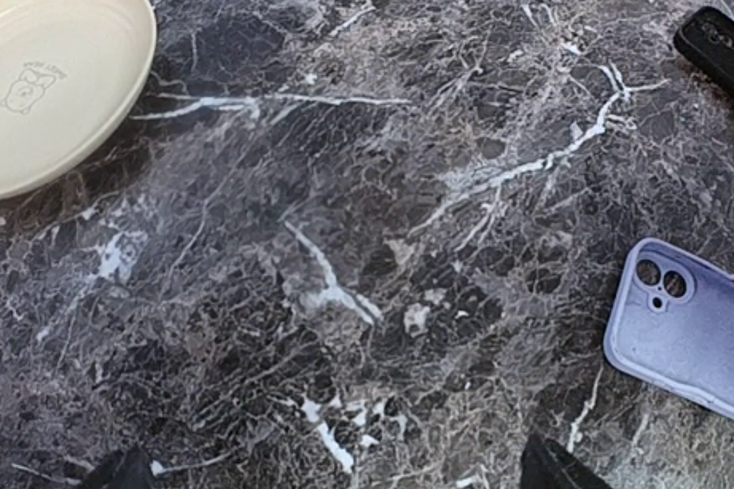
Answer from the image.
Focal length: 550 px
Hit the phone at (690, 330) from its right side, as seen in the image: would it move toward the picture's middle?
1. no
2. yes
2
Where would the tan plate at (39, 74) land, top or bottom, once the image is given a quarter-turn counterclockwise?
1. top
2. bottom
2
